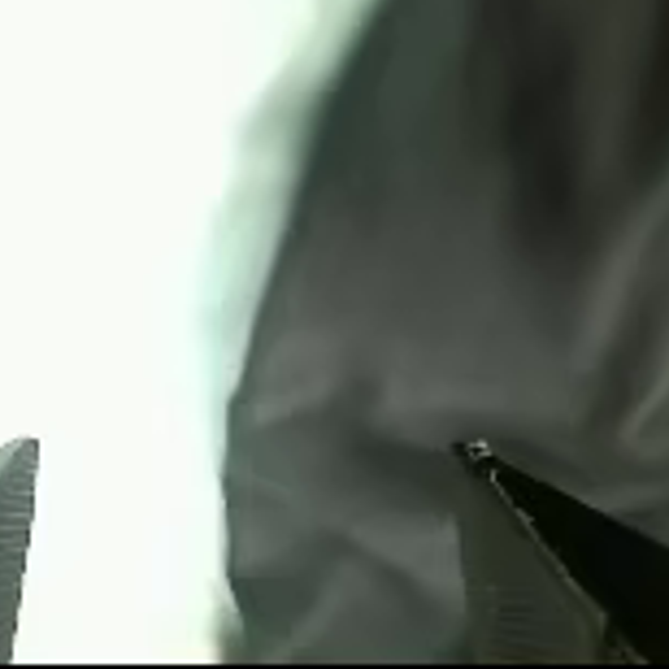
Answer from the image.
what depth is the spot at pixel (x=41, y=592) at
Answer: 237 millimetres
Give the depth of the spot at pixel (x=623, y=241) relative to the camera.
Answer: 236 millimetres
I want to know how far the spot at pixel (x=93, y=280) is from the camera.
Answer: 176 millimetres
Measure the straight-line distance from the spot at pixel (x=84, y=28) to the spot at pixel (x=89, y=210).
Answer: 32 millimetres
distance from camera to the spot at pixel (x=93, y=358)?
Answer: 189 millimetres
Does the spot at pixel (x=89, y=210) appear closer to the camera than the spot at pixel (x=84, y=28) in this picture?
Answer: no
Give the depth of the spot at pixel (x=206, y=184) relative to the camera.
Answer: 172 millimetres
